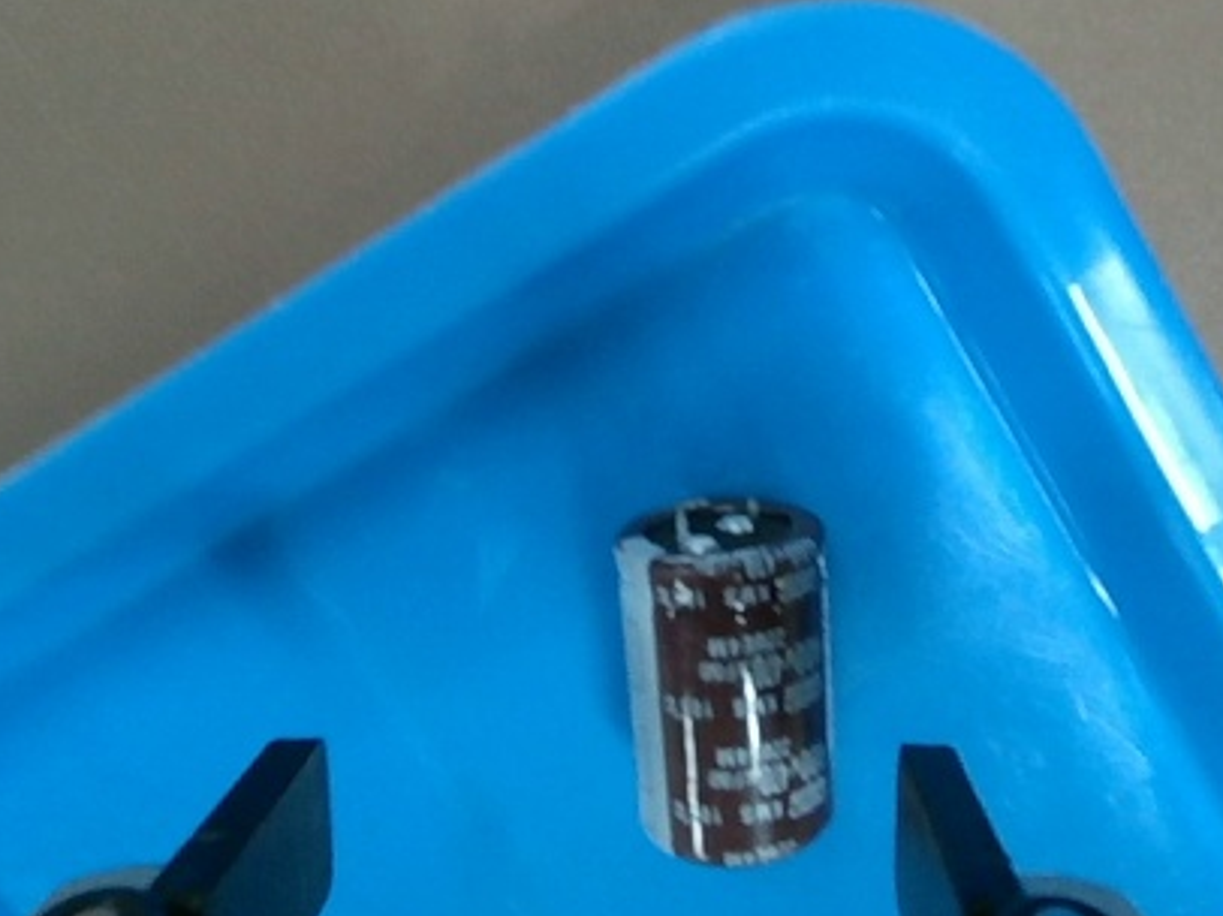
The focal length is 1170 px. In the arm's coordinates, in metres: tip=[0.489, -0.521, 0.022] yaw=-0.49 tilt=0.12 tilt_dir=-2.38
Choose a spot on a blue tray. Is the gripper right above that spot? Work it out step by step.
Blue tray: at (1128, 338)
Where the gripper would land: (627, 727)
Error right in the image: about 0.066 m
Error up in the image: about 0.069 m
Image right, in the arm's axes = (cos(yaw), sin(yaw)) = (cos(-0.49), sin(-0.49)) = (0.882, -0.471)
Image up, in the arm's axes = (-sin(yaw), cos(yaw)) = (0.471, 0.882)
Move = error right * image right + error up * image up = 0.066 * (0.882, -0.471) + 0.069 * (0.471, 0.882) = (0.091, 0.030) m
Target = tip + move = (0.489, -0.521) + (0.091, 0.030) = (0.580, -0.491) m
Length of the move = sqrt(0.091^2 + 0.030^2) = 0.096 m
Lined up (within 0.02 m)? 0.096 >= 0.02, so no
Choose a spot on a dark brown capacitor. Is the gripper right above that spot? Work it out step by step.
Dark brown capacitor: at (730, 679)
Where the gripper would land: (627, 727)
Error right in the image: about 0.017 m
Error up in the image: about 0.023 m
Image right, in the arm's axes = (cos(yaw), sin(yaw)) = (cos(-0.49), sin(-0.49)) = (0.882, -0.471)
Image up, in the arm's axes = (-sin(yaw), cos(yaw)) = (0.471, 0.882)
Move = error right * image right + error up * image up = 0.017 * (0.882, -0.471) + 0.023 * (0.471, 0.882) = (0.026, 0.012) m
Target = tip + move = (0.489, -0.521) + (0.026, 0.012) = (0.515, -0.509) m
Length of the move = sqrt(0.026^2 + 0.012^2) = 0.029 m
Lined up (within 0.02 m)? 0.029 >= 0.02, so no
